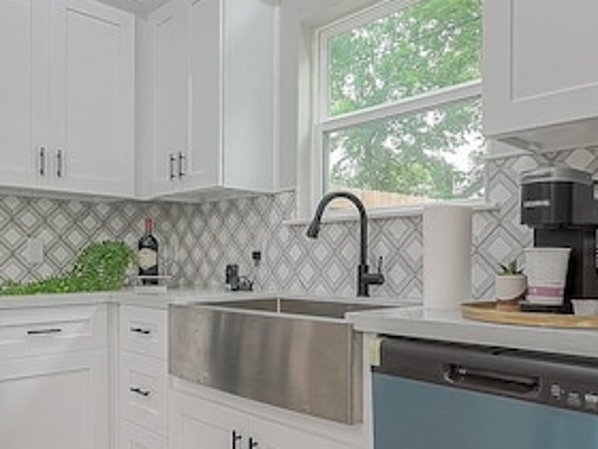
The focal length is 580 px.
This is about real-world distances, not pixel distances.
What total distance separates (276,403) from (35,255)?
191 centimetres

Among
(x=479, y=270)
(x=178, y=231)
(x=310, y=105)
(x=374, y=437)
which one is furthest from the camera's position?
(x=178, y=231)

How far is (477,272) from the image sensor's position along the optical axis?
1.99 metres

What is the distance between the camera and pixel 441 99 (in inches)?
89.8

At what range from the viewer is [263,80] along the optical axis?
283cm

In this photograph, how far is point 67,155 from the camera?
9.41ft

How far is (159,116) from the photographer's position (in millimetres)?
3024

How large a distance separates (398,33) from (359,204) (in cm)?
78

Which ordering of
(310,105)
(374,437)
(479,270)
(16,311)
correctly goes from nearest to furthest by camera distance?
(374,437), (479,270), (16,311), (310,105)

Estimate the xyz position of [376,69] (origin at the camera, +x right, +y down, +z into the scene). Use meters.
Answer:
(0.33, -0.65, 2.57)

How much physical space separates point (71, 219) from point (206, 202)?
749 millimetres

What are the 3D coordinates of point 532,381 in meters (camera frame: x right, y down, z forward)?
(0.48, 0.32, 1.18)

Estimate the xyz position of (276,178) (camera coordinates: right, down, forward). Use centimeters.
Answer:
(-11, -21, 282)

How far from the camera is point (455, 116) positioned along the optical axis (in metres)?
2.26

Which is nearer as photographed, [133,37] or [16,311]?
[16,311]

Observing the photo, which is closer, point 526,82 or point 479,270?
point 526,82

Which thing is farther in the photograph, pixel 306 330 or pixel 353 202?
pixel 353 202

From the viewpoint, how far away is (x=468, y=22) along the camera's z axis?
2.25 meters

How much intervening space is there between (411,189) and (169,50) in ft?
4.78

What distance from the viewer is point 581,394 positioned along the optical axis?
111cm

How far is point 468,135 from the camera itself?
221 cm

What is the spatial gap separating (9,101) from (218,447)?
72.5 inches

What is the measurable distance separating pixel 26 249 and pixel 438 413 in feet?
7.96
